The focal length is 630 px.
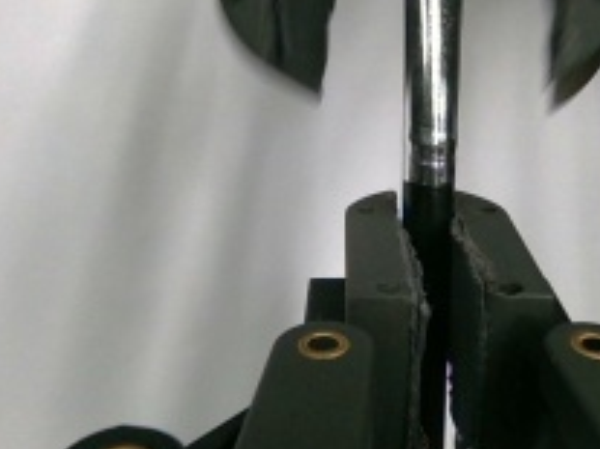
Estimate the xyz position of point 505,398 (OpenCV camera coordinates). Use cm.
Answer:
(2.6, 2.2, 7.8)

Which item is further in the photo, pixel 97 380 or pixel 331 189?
pixel 331 189

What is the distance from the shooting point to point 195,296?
0.635ft

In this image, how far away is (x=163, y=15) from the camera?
0.238 m

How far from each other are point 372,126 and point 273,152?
0.036 meters

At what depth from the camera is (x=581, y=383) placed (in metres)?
0.063

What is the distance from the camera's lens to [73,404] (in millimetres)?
181

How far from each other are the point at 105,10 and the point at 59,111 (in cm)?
4.6

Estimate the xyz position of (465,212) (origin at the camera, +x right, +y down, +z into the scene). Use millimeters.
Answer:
(26, -2, 98)

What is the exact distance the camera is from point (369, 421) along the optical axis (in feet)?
0.201

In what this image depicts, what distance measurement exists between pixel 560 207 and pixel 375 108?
0.073m

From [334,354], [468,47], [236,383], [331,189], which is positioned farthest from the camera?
[468,47]

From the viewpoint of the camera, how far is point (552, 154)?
213 mm

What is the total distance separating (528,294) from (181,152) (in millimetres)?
157

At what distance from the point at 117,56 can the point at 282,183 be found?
78 mm

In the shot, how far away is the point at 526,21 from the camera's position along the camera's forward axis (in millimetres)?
237

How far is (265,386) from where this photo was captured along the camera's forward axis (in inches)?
2.60

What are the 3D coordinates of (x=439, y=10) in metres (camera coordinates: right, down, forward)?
(0.019, -0.030, 0.085)

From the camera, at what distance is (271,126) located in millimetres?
219

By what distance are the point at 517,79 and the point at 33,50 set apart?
0.175m

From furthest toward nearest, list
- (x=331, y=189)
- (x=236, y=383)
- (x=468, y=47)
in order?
(x=468, y=47), (x=331, y=189), (x=236, y=383)

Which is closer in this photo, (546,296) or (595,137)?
(546,296)

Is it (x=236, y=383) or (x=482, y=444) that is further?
(x=236, y=383)
